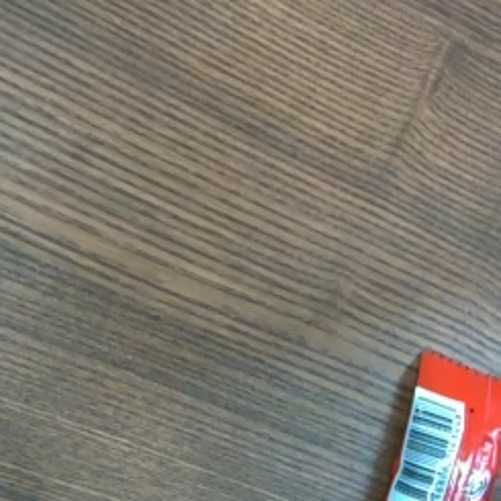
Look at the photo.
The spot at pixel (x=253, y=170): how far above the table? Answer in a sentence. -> Its height is 0 mm.
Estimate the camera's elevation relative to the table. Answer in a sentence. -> It's 166 mm up.
